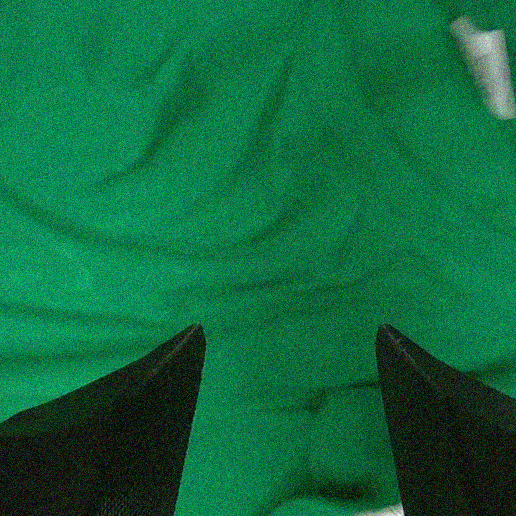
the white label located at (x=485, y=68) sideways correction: right 0.078 m
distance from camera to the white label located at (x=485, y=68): 0.175 m
